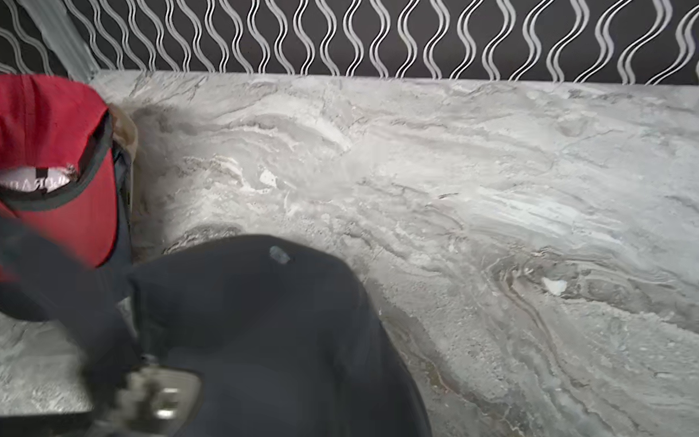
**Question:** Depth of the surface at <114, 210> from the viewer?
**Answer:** 41.5 cm.

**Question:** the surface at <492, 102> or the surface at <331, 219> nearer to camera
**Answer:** The surface at <331, 219>.

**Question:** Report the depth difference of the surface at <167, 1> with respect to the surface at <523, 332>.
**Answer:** 26.8 cm.

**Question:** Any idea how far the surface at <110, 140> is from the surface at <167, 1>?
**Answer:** 36.2 cm.

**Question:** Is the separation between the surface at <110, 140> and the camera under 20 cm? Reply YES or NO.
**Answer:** NO.

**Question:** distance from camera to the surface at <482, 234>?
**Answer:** 46.0 cm.

